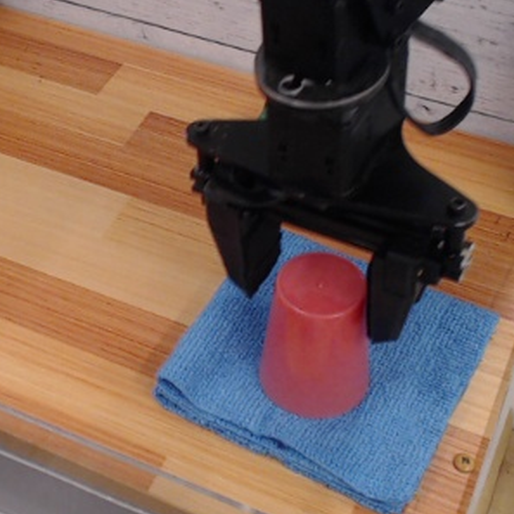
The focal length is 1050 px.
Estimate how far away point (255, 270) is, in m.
0.398
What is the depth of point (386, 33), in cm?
29.3
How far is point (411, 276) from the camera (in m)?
0.340
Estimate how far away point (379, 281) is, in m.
0.350
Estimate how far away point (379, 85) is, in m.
0.309
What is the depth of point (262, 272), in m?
0.404
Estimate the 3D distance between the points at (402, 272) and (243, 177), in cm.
6.5
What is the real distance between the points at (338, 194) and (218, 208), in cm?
5.0
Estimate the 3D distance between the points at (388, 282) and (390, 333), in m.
0.028
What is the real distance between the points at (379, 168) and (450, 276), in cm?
4.2
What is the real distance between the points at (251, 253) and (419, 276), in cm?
6.7
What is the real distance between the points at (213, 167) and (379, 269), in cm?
7.2
